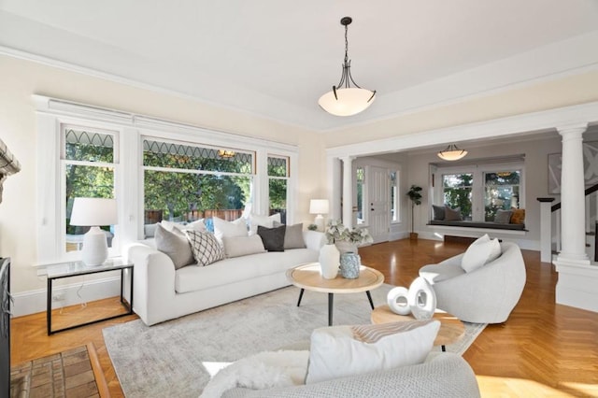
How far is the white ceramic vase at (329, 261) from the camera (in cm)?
263.7
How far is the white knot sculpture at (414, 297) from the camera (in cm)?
184.8
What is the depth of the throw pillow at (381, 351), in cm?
79.4
